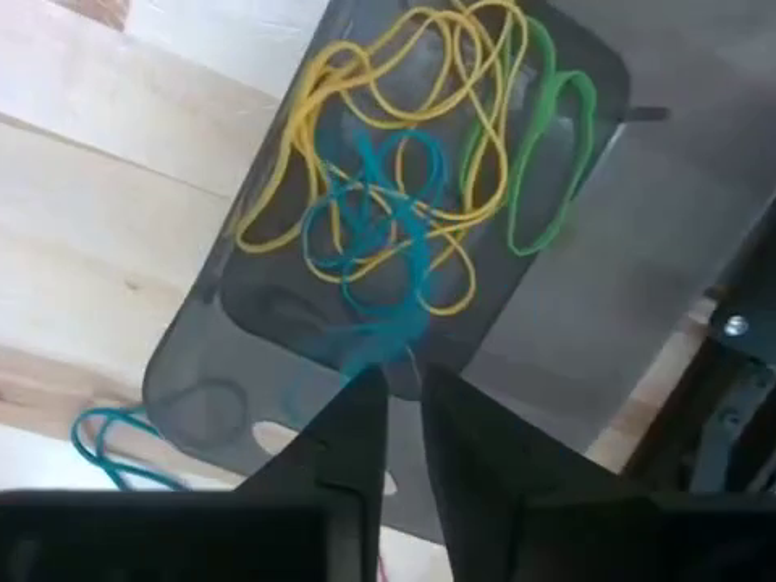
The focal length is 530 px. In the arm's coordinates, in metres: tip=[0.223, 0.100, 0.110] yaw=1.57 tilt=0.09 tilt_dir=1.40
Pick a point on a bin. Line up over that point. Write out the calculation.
Bin: pixel (741, 210)
Spot straight below the gripper: (353, 231)
Error right in the image ≈ 0.183 m
Error up in the image ≈ 0.005 m
Image right, in the arm's axes = (cos(yaw), sin(yaw)) = (cos(1.57), sin(1.57)) = (0.001, 1.000)
Image up, in the arm's axes = (-sin(yaw), cos(yaw)) = (-1.000, 0.001)
Move = error right * image right + error up * image up = 0.183 * (0.001, 1.000) + 0.005 * (-1.000, 0.001) = (-0.005, 0.183) m
Goal = tip + move = (0.223, 0.100) + (-0.005, 0.183) = (0.218, 0.283) m
Distance to move = sqrt((-0.005)^2 + 0.183^2) = 0.183 m
Lined up before the move (within 0.02 m)? 0.183 >= 0.02, so no
